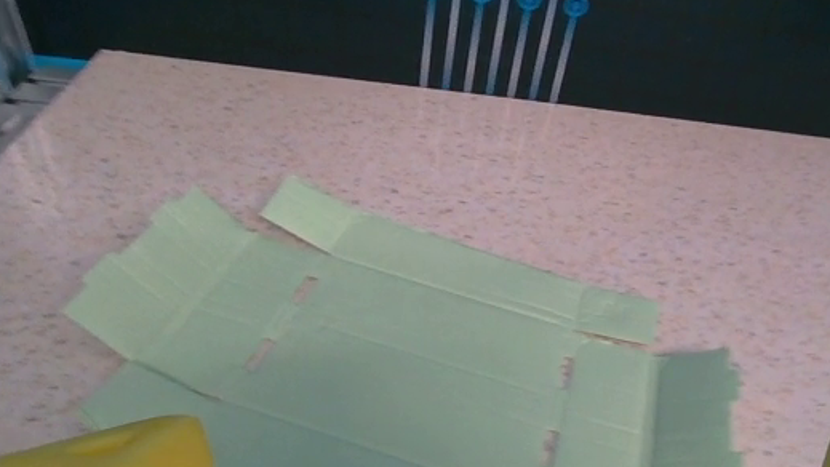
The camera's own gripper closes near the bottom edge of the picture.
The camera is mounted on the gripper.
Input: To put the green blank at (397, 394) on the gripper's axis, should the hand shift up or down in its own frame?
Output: down
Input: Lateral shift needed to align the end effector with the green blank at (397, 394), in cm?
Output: left 5.6
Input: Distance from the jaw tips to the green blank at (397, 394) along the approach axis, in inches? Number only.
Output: 6.2
